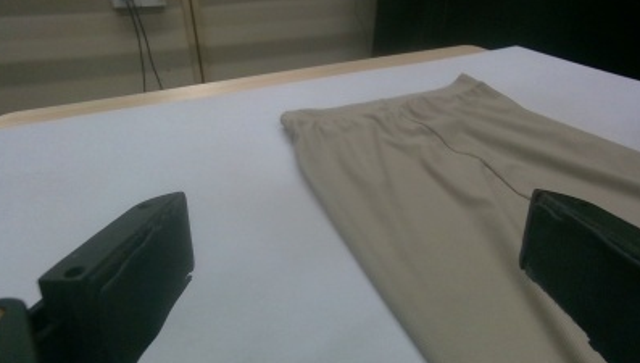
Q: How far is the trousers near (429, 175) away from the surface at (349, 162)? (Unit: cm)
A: 6.6 centimetres
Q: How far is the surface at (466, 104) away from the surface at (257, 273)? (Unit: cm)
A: 32.5 centimetres
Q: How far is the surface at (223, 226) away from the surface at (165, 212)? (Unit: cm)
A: 15.2 centimetres
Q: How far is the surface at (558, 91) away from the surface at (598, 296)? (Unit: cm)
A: 49.2 centimetres
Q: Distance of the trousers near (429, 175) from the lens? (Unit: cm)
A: 28.4 centimetres
